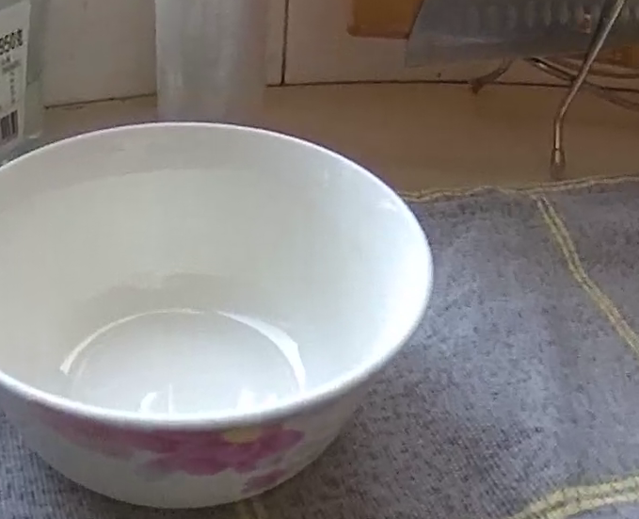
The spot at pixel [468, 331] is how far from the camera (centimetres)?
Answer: 21.0 cm.
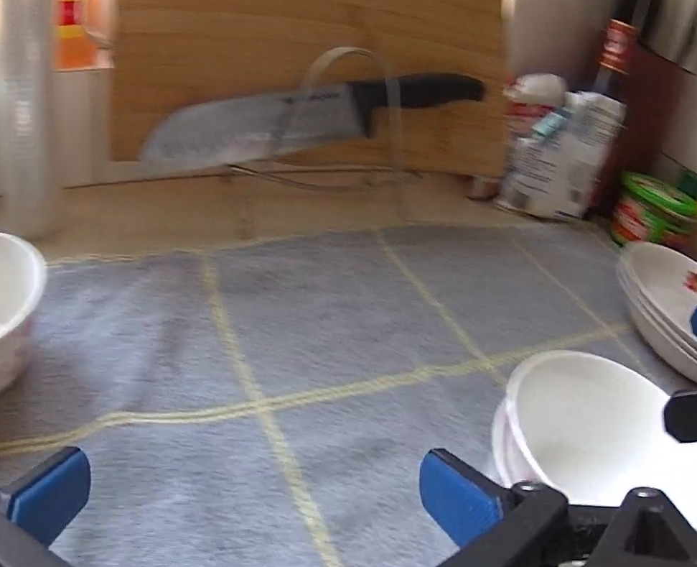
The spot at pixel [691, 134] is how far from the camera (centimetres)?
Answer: 58.7 cm.
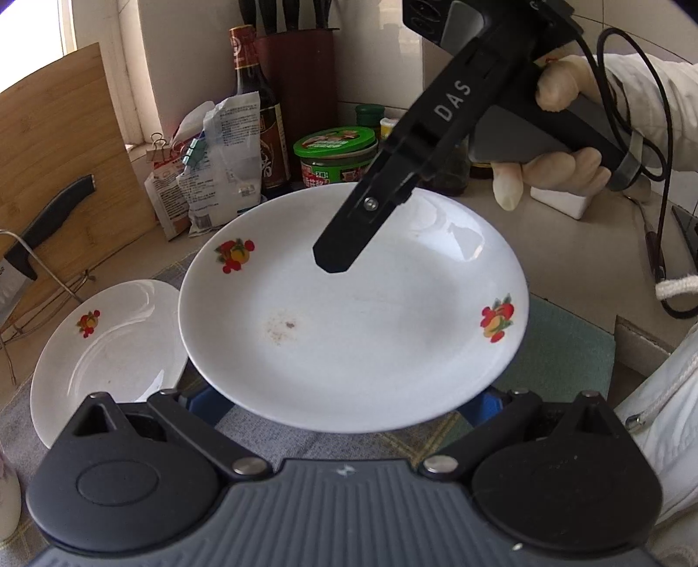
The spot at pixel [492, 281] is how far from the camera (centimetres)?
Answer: 14.8 cm.
